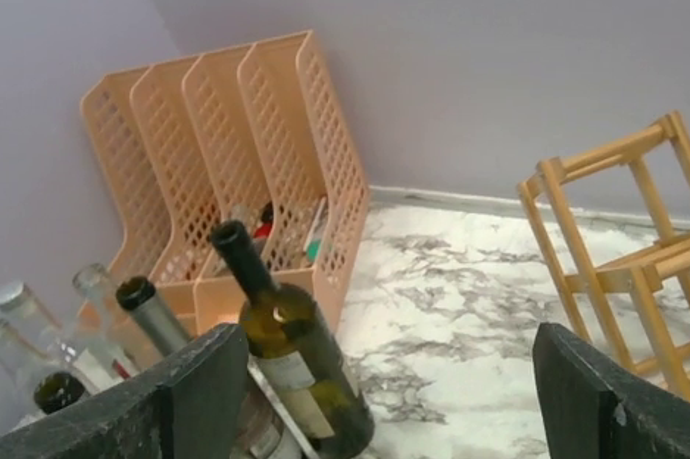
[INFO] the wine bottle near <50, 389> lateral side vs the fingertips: Left.
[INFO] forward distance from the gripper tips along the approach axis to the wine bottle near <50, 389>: 0.120 metres.
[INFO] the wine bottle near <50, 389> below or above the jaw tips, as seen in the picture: Below.
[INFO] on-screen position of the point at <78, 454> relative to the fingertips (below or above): Below.
